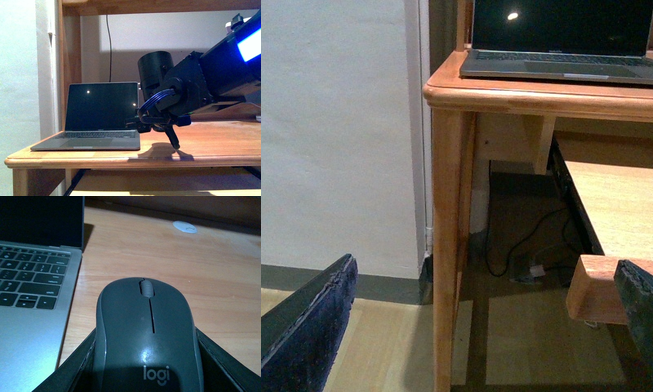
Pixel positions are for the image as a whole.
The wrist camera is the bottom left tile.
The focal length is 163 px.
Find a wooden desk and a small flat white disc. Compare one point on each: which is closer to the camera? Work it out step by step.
Wooden desk: pixel (171, 265), depth: about 29.9 cm
Small flat white disc: pixel (184, 226), depth: about 44.4 cm
Depths: 29.9 < 44.4
Answer: wooden desk
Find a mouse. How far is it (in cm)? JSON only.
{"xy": [147, 334], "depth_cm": 7.6}
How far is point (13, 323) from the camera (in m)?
0.150
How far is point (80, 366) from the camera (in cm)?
6.7
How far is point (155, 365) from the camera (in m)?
0.069
